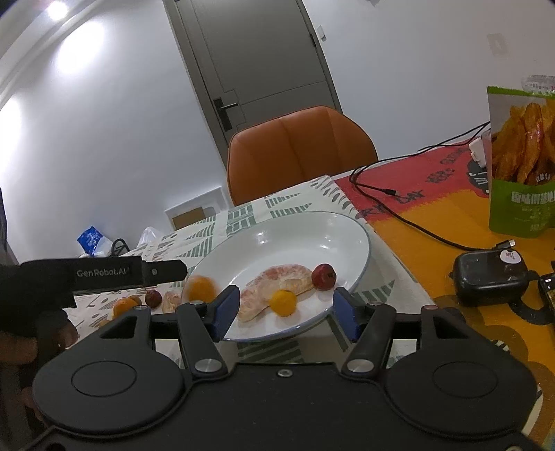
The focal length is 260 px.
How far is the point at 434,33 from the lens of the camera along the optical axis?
52.9cm

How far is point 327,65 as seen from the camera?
149.1cm

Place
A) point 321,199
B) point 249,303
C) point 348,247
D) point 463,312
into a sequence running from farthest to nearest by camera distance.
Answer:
point 321,199 → point 348,247 → point 249,303 → point 463,312

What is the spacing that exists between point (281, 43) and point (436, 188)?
63.00 inches

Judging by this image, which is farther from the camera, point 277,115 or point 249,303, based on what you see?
point 277,115

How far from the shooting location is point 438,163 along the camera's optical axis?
457 mm

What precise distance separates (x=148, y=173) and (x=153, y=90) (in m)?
0.60

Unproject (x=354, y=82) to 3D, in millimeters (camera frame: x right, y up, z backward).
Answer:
(393, 836, -1274)

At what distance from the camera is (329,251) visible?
290 mm

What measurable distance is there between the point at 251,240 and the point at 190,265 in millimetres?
121

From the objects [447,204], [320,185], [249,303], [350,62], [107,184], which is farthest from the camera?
[107,184]

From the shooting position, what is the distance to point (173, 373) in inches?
1.97

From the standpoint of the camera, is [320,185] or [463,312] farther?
[320,185]

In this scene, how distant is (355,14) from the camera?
0.86 meters

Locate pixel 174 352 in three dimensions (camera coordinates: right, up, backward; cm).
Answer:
(-11.7, -13.0, -23.2)

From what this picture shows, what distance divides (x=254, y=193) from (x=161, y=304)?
19.13 inches

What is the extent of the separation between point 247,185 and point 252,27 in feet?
4.50

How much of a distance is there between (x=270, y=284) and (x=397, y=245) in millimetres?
154

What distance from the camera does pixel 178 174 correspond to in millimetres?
1683

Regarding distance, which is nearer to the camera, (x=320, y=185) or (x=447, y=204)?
(x=447, y=204)

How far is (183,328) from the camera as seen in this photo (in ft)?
0.24

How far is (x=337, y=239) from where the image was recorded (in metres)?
0.29

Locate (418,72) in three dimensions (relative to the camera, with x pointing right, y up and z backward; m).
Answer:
(0.486, 0.574, -0.729)
